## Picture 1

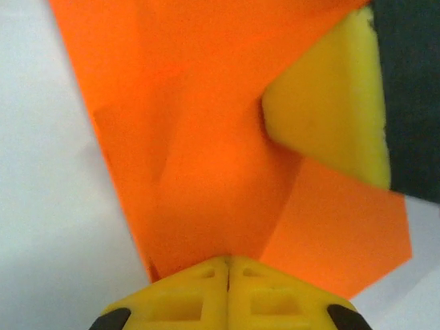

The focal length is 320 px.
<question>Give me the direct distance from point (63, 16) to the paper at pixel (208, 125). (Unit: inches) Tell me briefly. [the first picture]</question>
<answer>Just about 1.7 in.</answer>
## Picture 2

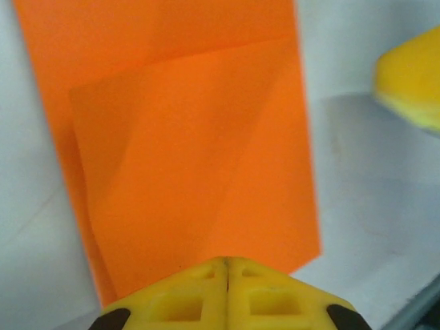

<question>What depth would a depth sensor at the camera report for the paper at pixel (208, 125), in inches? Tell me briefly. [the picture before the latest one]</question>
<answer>3.4 in.</answer>
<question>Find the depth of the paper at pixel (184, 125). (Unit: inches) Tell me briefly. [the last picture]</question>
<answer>Maybe 4.1 in.</answer>
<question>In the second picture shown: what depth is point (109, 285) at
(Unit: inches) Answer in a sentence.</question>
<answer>Point (109, 285) sits about 3.8 in away.</answer>
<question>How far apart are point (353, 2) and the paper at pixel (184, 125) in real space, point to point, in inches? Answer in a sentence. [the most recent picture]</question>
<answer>That's roughly 4.2 in.</answer>
